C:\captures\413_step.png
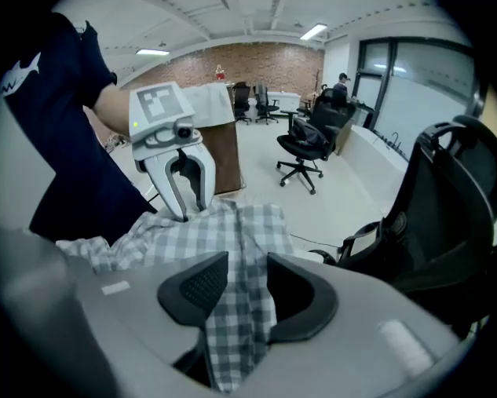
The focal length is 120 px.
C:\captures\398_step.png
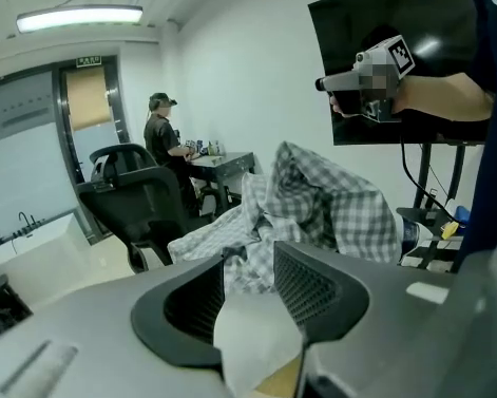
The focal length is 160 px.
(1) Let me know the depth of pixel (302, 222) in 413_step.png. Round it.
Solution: about 4 ft
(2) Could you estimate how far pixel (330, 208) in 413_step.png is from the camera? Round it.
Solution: about 4 ft
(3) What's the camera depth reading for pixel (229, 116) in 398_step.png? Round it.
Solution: about 5 ft
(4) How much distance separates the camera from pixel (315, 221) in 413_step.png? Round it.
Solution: about 4 ft
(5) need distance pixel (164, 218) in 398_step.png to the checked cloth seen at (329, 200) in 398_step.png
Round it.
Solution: about 2 ft
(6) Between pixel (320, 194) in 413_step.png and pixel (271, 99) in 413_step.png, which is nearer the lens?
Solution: pixel (320, 194) in 413_step.png
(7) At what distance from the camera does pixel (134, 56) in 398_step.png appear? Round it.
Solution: about 4 ft
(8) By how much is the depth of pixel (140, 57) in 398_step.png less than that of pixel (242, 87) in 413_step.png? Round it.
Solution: 3 ft
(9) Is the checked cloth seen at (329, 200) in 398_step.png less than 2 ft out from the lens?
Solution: yes
